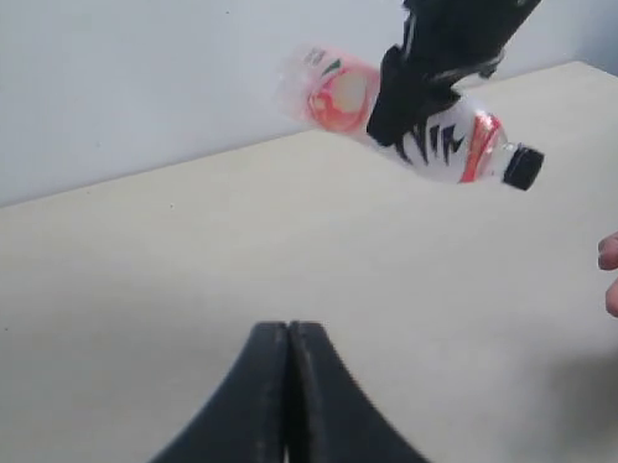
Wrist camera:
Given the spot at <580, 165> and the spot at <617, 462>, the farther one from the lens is the spot at <580, 165>.
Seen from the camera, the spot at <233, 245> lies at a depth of five hundred eighty-three millimetres.
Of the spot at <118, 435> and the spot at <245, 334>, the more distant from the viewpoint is the spot at <245, 334>.
